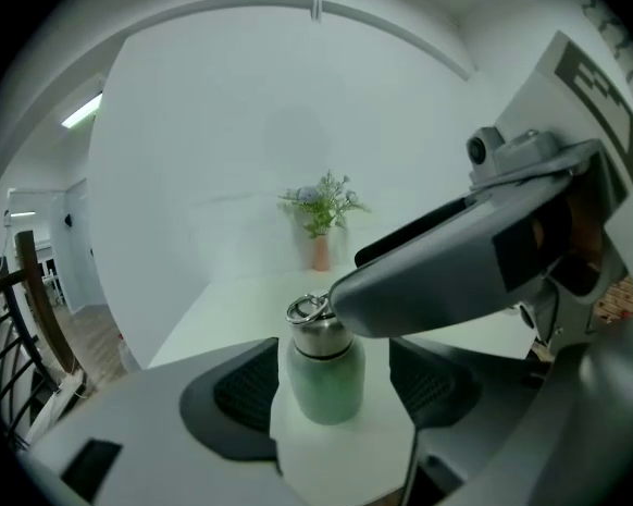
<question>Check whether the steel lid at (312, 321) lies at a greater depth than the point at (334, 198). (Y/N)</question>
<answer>N</answer>
